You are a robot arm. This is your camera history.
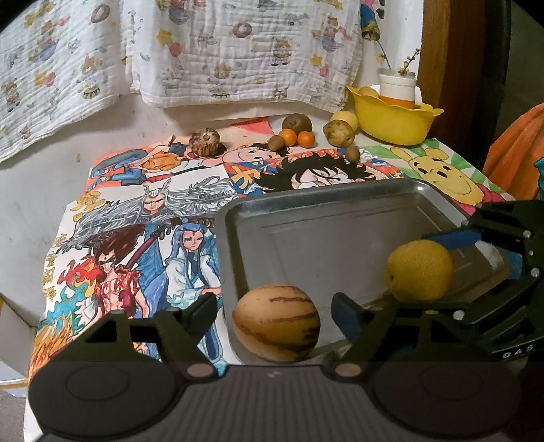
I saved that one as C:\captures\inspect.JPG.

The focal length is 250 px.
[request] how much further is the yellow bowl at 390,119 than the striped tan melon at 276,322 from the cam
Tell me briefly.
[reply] About 30.5 cm further away.
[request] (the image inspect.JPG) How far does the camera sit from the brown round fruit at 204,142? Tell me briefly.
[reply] Depth: 38.8 cm.
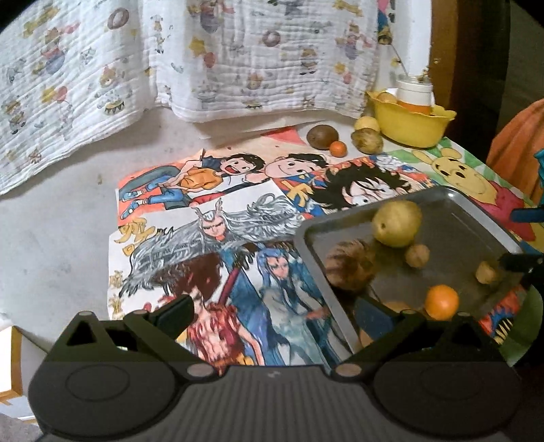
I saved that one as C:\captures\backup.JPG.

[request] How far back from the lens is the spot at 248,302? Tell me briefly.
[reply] 23.0 cm.
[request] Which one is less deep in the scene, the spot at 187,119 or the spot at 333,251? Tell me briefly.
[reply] Going with the spot at 333,251.
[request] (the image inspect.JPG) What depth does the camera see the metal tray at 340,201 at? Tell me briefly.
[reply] The metal tray at 340,201 sits about 30.8 cm away.
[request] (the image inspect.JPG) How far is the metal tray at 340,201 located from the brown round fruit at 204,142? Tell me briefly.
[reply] Looks like 24.2 cm.
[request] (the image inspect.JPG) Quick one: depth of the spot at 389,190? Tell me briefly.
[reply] Looks like 32.0 cm.
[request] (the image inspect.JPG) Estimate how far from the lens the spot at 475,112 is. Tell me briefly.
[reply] Approximately 51.4 cm.
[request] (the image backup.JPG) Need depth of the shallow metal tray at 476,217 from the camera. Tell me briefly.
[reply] It's about 30.1 cm away.
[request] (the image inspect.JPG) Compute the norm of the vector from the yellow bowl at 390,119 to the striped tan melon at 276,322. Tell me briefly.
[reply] ~46.7 cm
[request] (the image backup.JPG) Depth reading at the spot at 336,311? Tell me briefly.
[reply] Its depth is about 21.1 cm.
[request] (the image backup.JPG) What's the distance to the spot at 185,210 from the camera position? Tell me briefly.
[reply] It's 33.9 cm away.
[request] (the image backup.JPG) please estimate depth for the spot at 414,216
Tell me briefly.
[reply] It's roughly 24.1 cm from the lens.
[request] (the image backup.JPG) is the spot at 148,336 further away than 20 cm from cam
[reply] no
